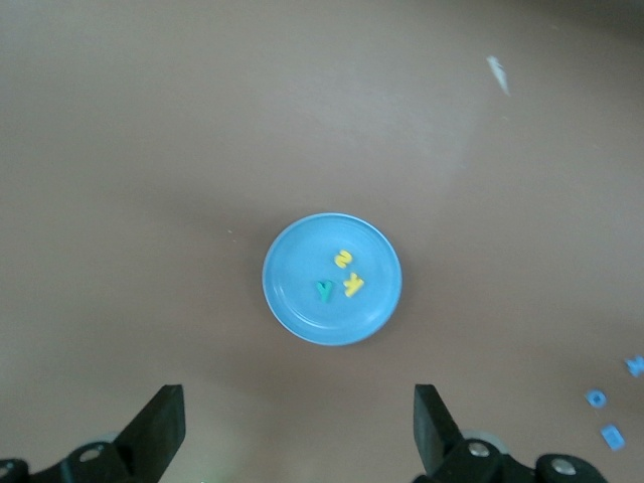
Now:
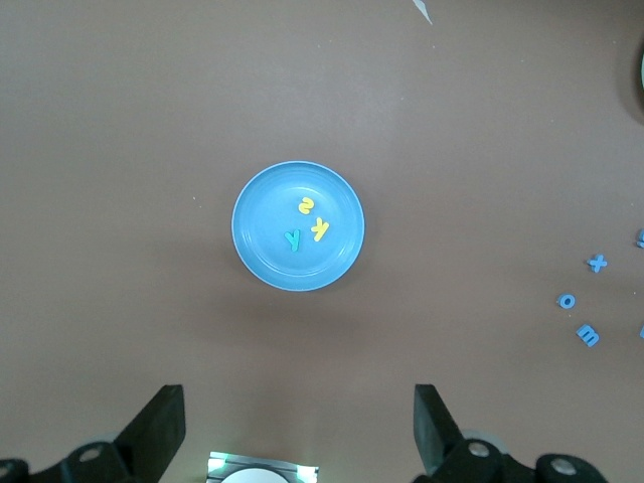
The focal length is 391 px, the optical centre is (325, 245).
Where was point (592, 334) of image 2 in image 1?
[616, 436]
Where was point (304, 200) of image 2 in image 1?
[342, 253]
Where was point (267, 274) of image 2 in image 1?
[291, 321]
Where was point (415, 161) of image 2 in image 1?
[463, 231]
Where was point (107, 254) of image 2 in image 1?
[131, 271]
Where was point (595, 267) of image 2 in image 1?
[633, 369]
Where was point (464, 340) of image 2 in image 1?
[480, 419]
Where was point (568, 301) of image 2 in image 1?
[597, 398]
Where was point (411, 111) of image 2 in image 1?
[469, 180]
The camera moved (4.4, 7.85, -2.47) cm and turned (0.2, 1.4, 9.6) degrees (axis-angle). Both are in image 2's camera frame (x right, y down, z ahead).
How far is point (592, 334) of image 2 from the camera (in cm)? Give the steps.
Same point in image 1: (616, 436)
Lens distortion: small
Corrected for the turn = (616, 436) rotated by (-0.2, -1.4, -9.6) degrees = (629, 385)
Parallax in y = 385 − 334 = 51 px
Pixels from centre = 385 − 245 = 140 px
Depth = (focal length × move down − pixels from centre × move ahead) ÷ parallax = (391 × 7.85 − 140 × (-2.47)) ÷ 51 = (3069.35 − (-345.8)) ÷ 51 = 3415.15 ÷ 51 = 67.0 cm
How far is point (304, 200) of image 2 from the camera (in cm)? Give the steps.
Same point in image 1: (342, 253)
Lens distortion: small
Corrected for the turn = (342, 253) rotated by (-0.2, -1.4, -9.6) degrees = (334, 252)
Parallax in y = 252 − 200 = 52 px
Pixels from centre = 252 − 245 = 7 px
Depth = (focal length × move down − pixels from centre × move ahead) ÷ parallax = (391 × 7.85 − 7 × (-2.47)) ÷ 52 = (3069.35 − (-17.29)) ÷ 52 = 3086.64 ÷ 52 = 59.4 cm
